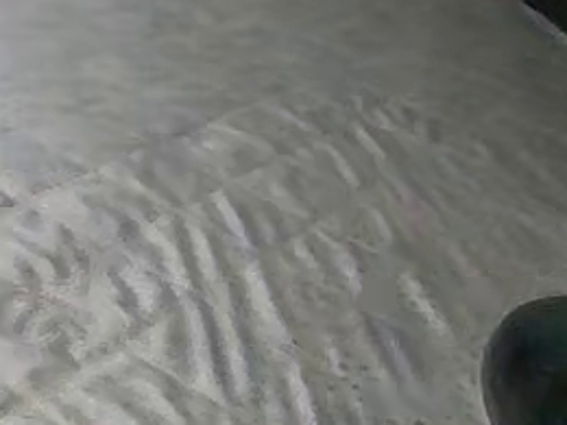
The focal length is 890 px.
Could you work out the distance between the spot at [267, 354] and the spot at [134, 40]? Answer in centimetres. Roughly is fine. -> Looks like 59cm.
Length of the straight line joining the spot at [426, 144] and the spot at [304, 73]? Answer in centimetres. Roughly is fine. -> roughly 20cm
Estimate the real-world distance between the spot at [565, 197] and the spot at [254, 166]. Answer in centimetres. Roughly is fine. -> I get 35cm.
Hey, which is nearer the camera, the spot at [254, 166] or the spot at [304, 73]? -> That would be the spot at [254, 166].
